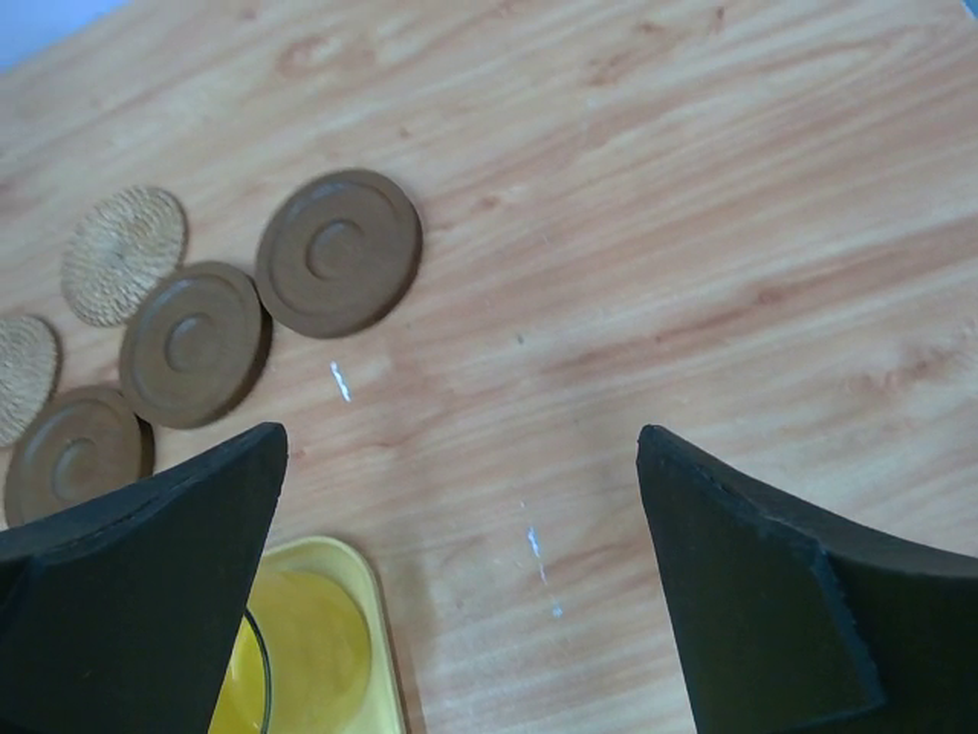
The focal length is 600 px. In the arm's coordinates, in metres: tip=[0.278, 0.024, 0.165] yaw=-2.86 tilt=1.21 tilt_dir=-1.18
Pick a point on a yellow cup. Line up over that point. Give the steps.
Yellow cup: pixel (298, 659)
Spot straight below the gripper: (560, 501)
Gap right in the image ≈ -0.094 m
Gap up in the image ≈ -0.065 m
Image right, in the arm's axes = (cos(yaw), sin(yaw)) = (cos(-2.86), sin(-2.86)) = (-0.961, -0.278)
Image up, in the arm's axes = (-sin(yaw), cos(yaw)) = (0.278, -0.961)
Move = gap right × image right + gap up × image up = -0.094 × (-0.961, -0.278) + (-0.065) × (0.278, -0.961) = (0.072, 0.089) m
Target = tip + move = (0.278, 0.024) + (0.072, 0.089) = (0.350, 0.113) m
Distance to move = √(0.072² + 0.089²) = 0.114 m
Lined up to begin with (within 0.02 m)? 0.114 ≥ 0.02, so no
